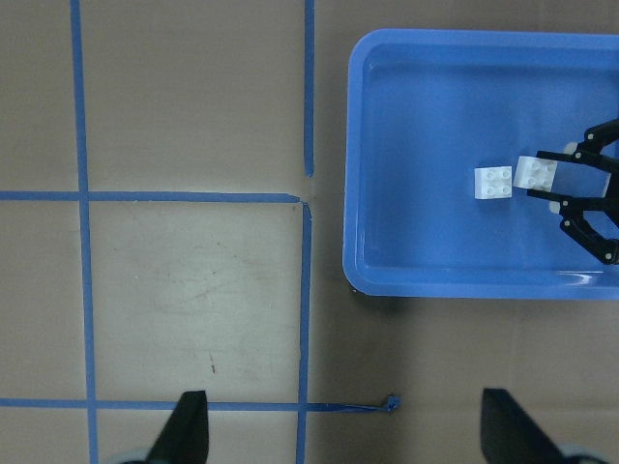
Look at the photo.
[request] Can I get the width of the white block at (x=493, y=181)? Roughly is fine.
[reply] The real-world width of the white block at (x=493, y=181) is close to 4 centimetres.
